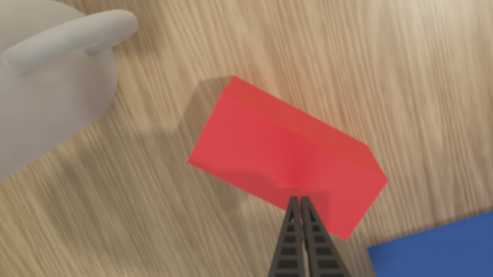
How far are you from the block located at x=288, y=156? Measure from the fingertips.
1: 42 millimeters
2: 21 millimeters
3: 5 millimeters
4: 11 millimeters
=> 2
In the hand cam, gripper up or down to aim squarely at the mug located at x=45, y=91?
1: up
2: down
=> 1
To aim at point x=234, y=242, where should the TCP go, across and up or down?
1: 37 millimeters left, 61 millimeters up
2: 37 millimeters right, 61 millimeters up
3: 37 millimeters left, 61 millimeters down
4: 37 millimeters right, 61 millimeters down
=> 3
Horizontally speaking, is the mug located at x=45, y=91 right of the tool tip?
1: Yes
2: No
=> 2
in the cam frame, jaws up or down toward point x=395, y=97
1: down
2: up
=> 2
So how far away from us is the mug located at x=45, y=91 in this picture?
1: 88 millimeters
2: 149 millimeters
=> 2
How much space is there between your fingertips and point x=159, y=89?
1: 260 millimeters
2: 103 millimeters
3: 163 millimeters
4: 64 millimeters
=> 2
